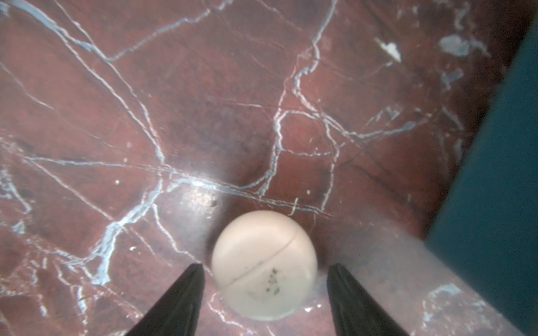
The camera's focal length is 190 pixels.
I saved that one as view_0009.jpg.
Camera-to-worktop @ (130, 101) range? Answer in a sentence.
Relative to the camera, the worktop @ (130, 101) sits at a depth of 9.0 cm.
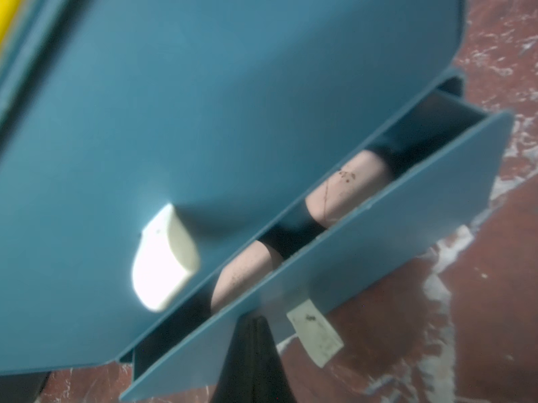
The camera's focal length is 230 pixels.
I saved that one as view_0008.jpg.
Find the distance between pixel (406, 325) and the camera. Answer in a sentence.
From the viewpoint of this photo, pixel (406, 325) is 11.9 cm away.
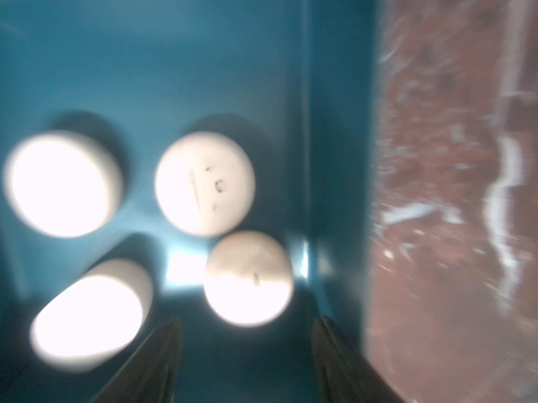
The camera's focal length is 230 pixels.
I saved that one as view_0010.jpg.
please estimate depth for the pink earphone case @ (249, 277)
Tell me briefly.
The pink earphone case @ (249, 277) sits 11.9 cm from the camera.
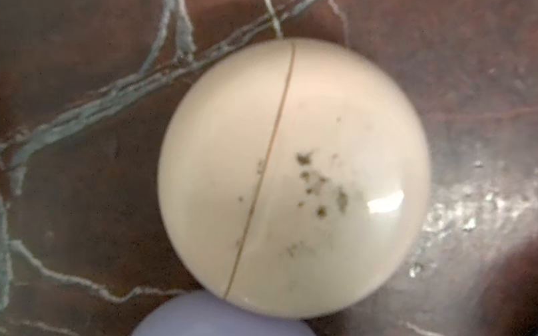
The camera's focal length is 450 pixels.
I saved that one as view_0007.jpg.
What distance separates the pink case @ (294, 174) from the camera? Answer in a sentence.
The pink case @ (294, 174) appears at a camera distance of 7.6 cm.
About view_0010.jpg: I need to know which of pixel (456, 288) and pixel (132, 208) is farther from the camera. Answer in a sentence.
Between pixel (132, 208) and pixel (456, 288), the one that lies farther from the camera is pixel (456, 288).
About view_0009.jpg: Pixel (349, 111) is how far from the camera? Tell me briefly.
Pixel (349, 111) has a depth from the camera of 8.8 cm.
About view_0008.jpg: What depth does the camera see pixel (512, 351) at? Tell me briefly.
Measured from the camera, pixel (512, 351) is 9.9 cm away.
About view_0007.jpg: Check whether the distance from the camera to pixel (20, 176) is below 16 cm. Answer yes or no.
Yes.
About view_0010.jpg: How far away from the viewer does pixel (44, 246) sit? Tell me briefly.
Pixel (44, 246) sits 12.0 cm from the camera.
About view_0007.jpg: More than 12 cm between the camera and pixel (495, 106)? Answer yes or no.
No.
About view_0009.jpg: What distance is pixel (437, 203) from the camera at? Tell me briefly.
From the lens, pixel (437, 203) is about 9.4 cm away.
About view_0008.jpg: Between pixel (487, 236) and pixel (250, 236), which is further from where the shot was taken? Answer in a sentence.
From the camera's viewpoint, the farther of pixel (250, 236) and pixel (487, 236) is pixel (487, 236).
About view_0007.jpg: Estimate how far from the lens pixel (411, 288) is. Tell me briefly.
Pixel (411, 288) appears at a camera distance of 10.8 cm.
